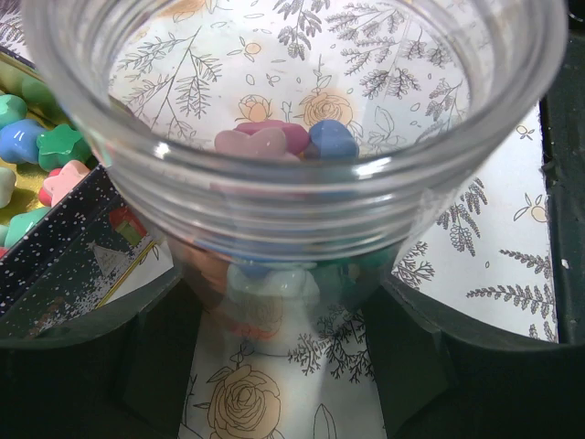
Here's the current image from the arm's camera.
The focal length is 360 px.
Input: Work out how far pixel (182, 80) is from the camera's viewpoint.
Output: Approximately 8 in.
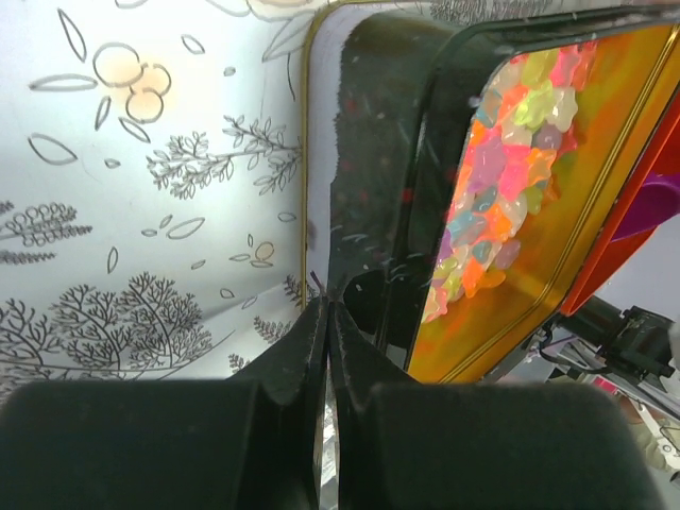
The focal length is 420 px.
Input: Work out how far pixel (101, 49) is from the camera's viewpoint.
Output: Approximately 3 in.
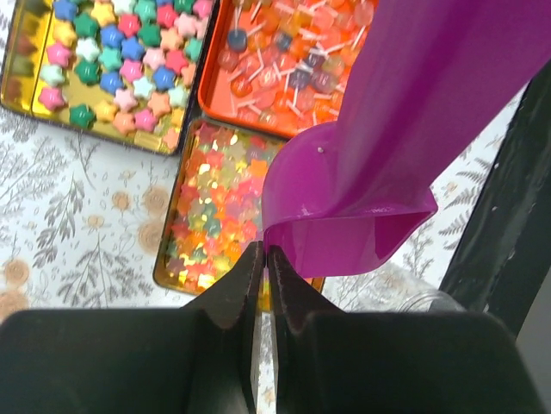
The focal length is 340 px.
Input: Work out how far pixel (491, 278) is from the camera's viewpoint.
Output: Approximately 16 in.
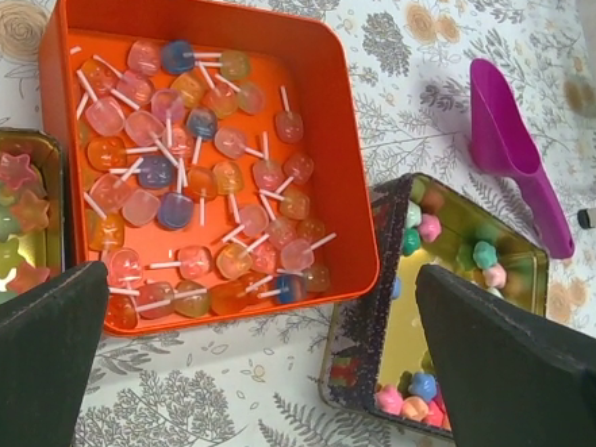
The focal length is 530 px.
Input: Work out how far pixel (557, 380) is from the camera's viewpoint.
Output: Approximately 3 in.
